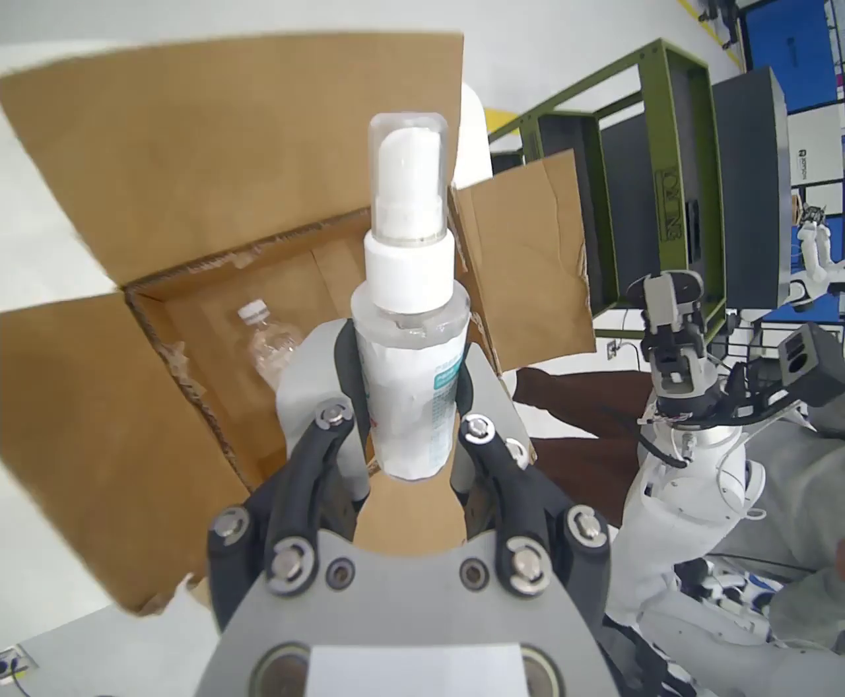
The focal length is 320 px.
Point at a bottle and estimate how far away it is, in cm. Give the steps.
Location: (268, 348)
Endpoints: (251, 355), (288, 324)
Apparent size = sqrt((288 - 251)^2 + (355 - 324)^2) = 48 px
True size ≈ 5.8 cm
Distance from the camera = focal length * true size / apparent size = 320 * 5.8 / 48 = 38.7 cm
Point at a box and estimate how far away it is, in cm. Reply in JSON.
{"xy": [199, 165], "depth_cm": 18.7}
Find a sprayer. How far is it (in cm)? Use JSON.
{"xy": [407, 297], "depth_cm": 9.3}
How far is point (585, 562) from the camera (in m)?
0.06
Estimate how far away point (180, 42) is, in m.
0.15
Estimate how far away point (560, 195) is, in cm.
32.3
